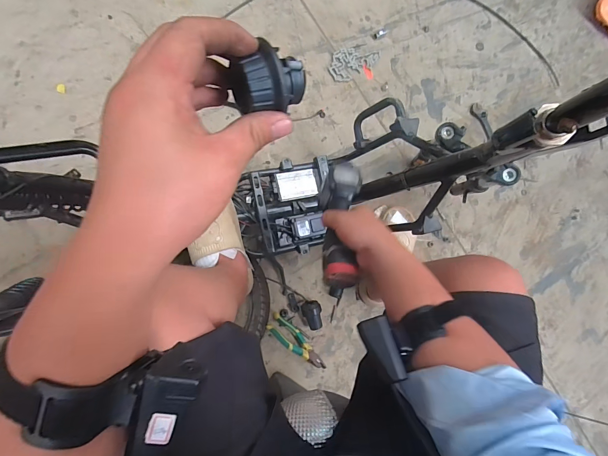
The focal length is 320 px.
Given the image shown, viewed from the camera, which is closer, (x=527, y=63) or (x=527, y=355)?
(x=527, y=355)

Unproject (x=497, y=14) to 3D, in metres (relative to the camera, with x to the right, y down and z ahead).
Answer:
(0.649, -0.716, 1.085)

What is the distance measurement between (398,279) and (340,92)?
2.467 ft

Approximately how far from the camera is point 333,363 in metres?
0.86

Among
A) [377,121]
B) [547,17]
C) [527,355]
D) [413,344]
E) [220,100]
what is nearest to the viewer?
[220,100]

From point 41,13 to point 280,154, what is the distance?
0.77 metres

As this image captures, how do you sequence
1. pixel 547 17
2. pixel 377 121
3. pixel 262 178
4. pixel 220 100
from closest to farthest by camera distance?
pixel 220 100 → pixel 262 178 → pixel 377 121 → pixel 547 17

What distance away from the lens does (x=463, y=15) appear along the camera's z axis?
1068mm

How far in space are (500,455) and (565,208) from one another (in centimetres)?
106.2

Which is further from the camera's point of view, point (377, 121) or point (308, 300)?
point (377, 121)

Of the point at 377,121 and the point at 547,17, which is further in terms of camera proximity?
the point at 547,17

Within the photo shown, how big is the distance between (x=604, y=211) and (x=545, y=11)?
0.71m

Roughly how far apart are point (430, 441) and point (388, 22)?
1.12m

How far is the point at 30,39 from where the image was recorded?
2.918ft

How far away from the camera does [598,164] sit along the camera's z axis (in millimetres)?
1079

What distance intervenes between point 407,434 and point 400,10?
3.810 ft

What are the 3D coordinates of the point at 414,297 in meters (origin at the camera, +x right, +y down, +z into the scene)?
(0.126, 0.078, 0.366)

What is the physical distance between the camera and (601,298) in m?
1.03

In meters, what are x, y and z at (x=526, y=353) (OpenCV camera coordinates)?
(0.269, 0.152, 0.391)

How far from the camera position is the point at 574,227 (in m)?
1.04

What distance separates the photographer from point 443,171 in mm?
575

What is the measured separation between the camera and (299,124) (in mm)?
947

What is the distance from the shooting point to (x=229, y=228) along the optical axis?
2.259 feet
